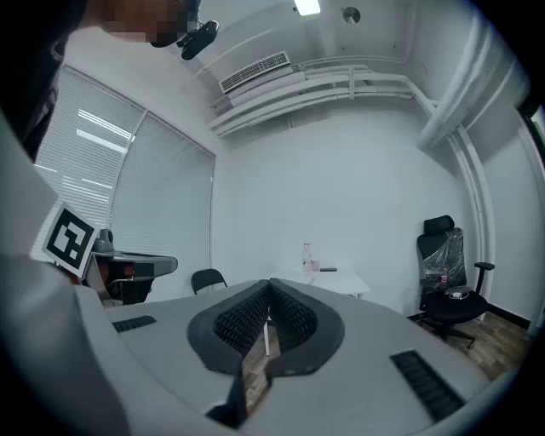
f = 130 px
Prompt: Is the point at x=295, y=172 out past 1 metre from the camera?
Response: yes

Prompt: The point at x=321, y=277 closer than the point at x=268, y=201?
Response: yes

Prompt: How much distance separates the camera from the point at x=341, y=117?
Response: approx. 1.42 metres

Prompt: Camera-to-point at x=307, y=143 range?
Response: approx. 1.55 metres

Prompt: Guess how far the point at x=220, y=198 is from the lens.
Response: approx. 1.78 metres

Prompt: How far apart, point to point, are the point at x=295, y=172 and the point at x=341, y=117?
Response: approx. 1.11 metres

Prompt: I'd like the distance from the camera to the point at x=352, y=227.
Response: approx. 1.21 metres

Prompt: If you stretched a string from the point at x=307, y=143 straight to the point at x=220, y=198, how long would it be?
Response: approx. 1.44 metres

